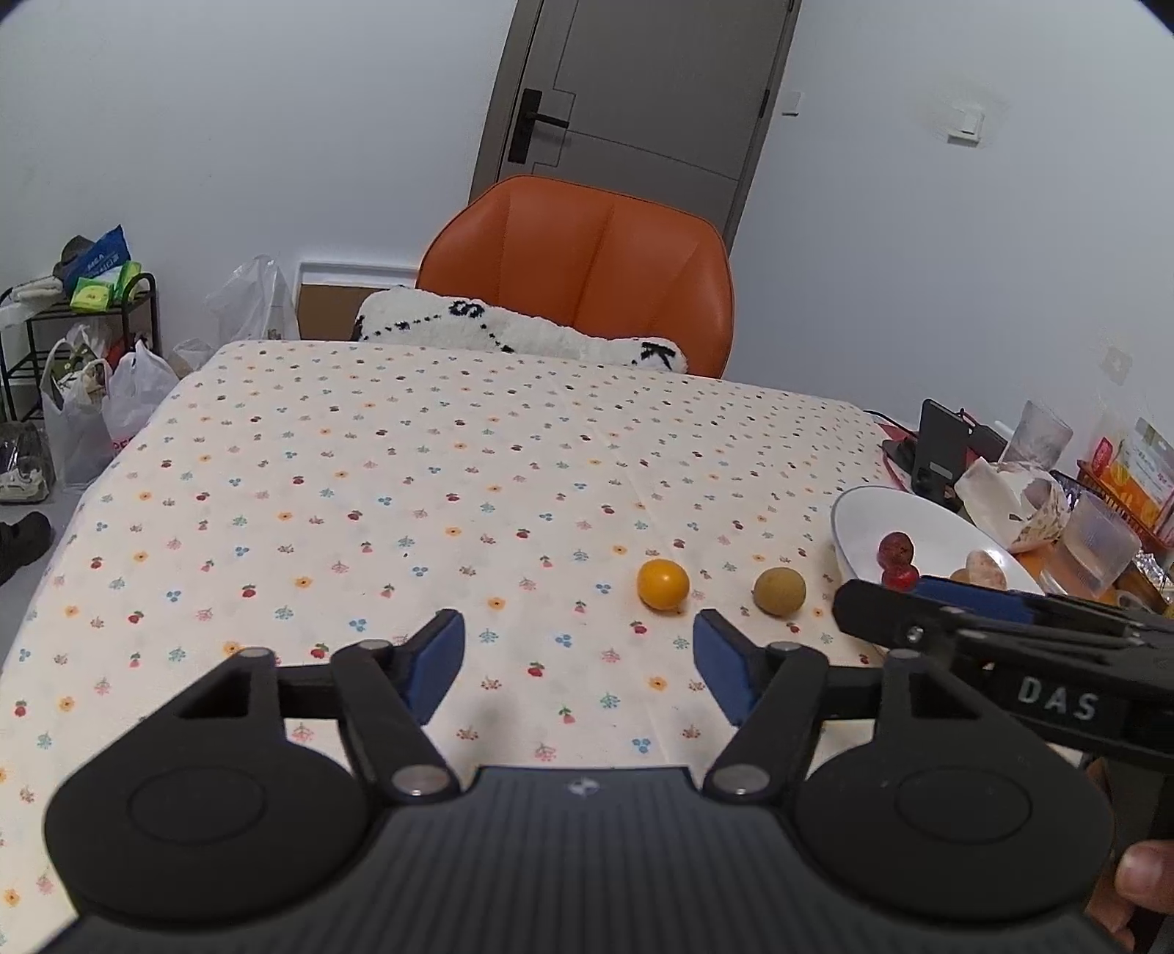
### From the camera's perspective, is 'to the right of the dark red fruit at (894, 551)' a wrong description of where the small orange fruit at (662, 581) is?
yes

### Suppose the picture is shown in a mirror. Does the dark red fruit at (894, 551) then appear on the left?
yes

